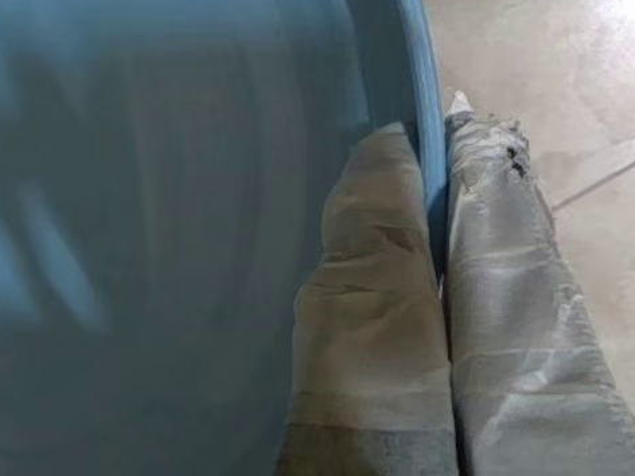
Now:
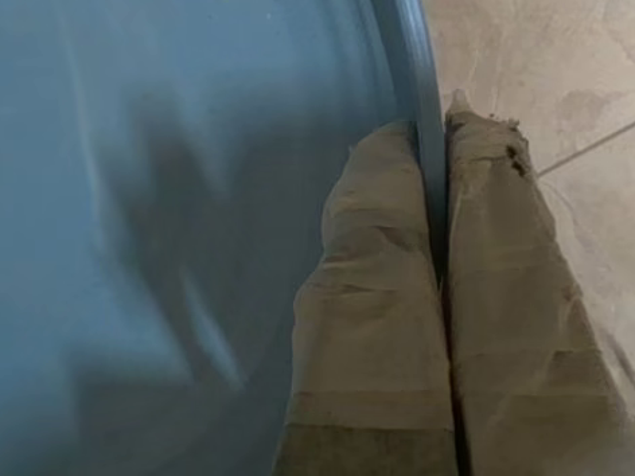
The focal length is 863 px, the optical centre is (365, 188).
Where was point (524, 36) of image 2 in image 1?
[499, 101]
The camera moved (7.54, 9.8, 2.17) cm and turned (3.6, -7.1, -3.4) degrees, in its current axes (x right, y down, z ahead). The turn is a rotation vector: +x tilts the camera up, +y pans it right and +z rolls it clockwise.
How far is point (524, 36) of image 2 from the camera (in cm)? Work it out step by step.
In image 1: (499, 101)
Lens distortion: small
Without the rotation = (499, 101) rotated by (-3.6, 7.1, 3.4) degrees = (614, 165)
Parallax in y = 165 - 36 = 129 px
Pixels from centre = 165 - 188 = -23 px
Depth = (focal length × move down - pixels from centre × move ahead) / parallax = (863 × 9.8 - (-23) × 2.17) / 129 = (8457.4 - (-49.91)) / 129 = 8507.31 / 129 = 65.9 cm
